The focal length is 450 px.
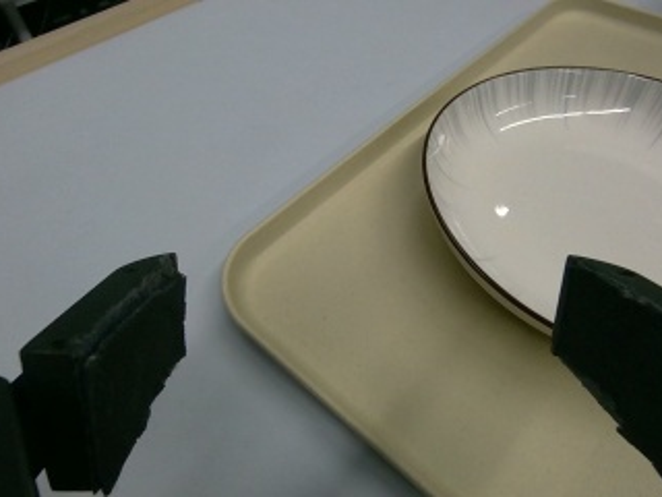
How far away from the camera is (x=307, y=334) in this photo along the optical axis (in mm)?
192

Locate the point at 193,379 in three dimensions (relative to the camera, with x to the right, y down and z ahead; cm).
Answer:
(-5.7, 5.4, 18.4)

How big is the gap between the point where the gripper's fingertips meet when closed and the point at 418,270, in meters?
0.103

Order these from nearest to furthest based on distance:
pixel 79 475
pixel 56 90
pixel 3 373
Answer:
pixel 79 475, pixel 3 373, pixel 56 90

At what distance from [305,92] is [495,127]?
130 mm

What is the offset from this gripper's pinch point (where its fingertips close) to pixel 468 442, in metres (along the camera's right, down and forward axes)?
(0.041, 0.063, 0.051)

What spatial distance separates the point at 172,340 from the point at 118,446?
2.3 centimetres

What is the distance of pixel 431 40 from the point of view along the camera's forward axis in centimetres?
34.9

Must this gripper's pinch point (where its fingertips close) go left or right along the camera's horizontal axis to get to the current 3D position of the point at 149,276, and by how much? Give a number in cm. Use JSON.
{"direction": "left", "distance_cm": 4.3}

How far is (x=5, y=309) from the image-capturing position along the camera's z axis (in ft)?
0.680

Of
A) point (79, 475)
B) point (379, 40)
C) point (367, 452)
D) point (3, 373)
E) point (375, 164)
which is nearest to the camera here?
point (79, 475)

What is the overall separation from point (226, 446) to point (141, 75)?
26.6cm

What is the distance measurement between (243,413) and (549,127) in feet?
0.737

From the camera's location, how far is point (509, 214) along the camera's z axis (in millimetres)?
231

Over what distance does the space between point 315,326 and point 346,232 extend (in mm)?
54

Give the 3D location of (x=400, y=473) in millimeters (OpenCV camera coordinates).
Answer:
(25, 80, 159)

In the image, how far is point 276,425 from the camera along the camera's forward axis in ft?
0.566

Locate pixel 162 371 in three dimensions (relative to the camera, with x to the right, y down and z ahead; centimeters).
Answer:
(-3.2, 2.3, 8.4)

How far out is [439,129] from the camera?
228mm

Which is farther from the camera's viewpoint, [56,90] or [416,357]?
[56,90]

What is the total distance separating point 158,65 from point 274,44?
88mm

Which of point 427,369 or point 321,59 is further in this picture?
point 321,59

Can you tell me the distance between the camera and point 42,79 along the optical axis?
315mm

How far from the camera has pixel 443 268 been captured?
21.2 centimetres

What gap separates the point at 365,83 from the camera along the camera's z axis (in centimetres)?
31.4

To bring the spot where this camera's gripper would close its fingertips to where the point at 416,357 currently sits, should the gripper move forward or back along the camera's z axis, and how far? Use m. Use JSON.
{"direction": "forward", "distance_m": 0.072}

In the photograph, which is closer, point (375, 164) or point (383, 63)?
point (375, 164)
